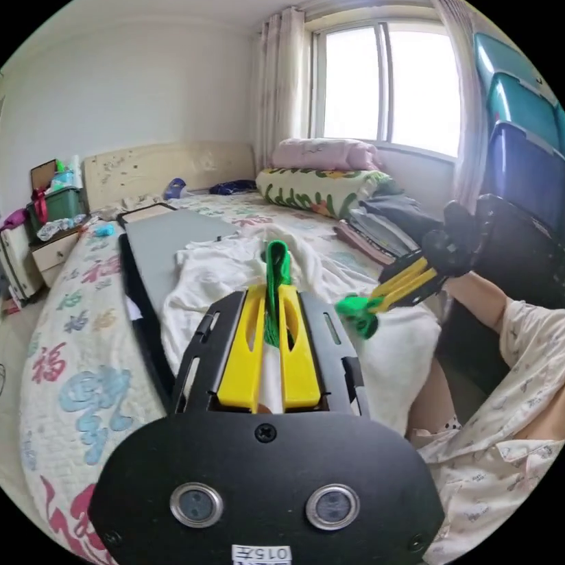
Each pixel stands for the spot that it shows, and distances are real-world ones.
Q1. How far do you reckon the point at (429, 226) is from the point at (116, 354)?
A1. My estimate is 55.2 in.

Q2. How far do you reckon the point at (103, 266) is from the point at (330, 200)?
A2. My estimate is 72.3 in.

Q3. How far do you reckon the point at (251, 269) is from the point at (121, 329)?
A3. My estimate is 22.0 in.

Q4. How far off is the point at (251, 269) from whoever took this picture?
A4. Roughly 32.5 in.

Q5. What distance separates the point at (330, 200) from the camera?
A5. I'd say 65.5 in.

